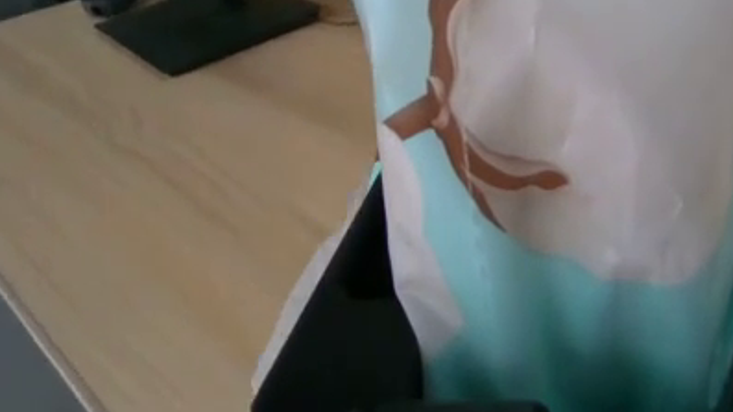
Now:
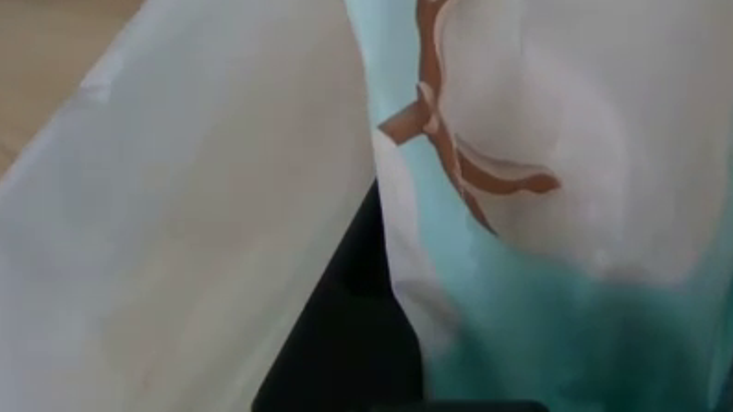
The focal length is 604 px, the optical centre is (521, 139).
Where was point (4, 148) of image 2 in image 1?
[209, 178]
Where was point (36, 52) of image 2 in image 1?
[235, 121]
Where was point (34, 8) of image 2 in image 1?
[237, 90]
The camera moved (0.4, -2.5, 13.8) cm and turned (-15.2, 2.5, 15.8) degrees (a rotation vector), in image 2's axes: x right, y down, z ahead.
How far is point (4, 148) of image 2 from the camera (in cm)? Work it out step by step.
In image 1: (209, 178)
Lens distortion: small
With the camera's turn undone = (209, 178) rotated by (15.2, -2.5, -15.8) degrees = (176, 107)
Parallax in x = 176 − 4 = 172 px
Pixels from centre = 176 − 521 = -345 px
Depth = (focal length × move right − pixels from centre × move ahead) / parallax = (604 × 0.4 − (-345) × 13.8) / 172 = (241.6 − (-4761)) / 172 = 5002.6 / 172 = 29.1 cm
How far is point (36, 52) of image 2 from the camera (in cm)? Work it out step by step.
In image 1: (235, 121)
Lens distortion: small
With the camera's turn undone = (235, 121) rotated by (15.2, -2.5, -15.8) degrees = (178, 44)
Parallax in x = 178 − 36 = 142 px
Pixels from centre = 178 − 521 = -343 px
Depth = (focal length × move right − pixels from centre × move ahead) / parallax = (604 × 0.4 − (-343) × 13.8) / 142 = (241.6 − (-4733.4)) / 142 = 4975 / 142 = 35.0 cm
